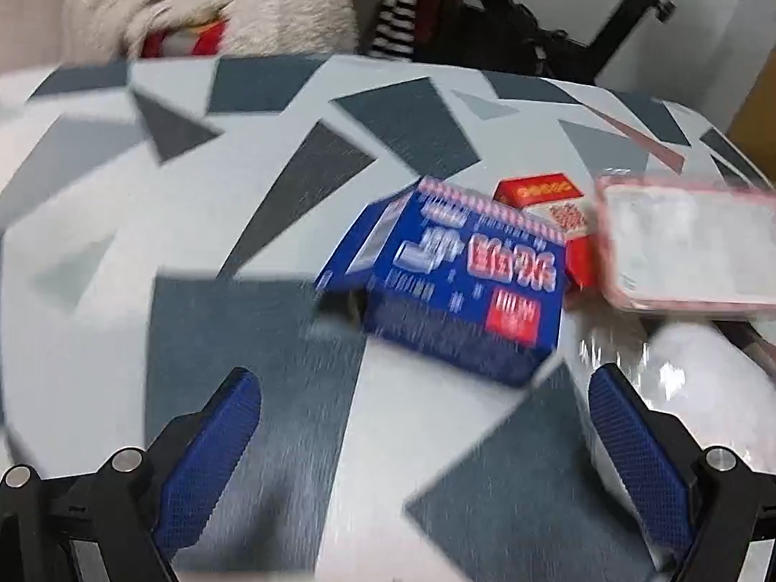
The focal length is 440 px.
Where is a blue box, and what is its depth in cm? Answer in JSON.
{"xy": [458, 275], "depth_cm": 18.8}
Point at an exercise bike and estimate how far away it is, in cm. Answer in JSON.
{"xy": [497, 33], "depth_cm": 89.5}
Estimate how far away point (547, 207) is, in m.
0.26
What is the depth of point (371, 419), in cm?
17.7
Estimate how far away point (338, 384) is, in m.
0.18
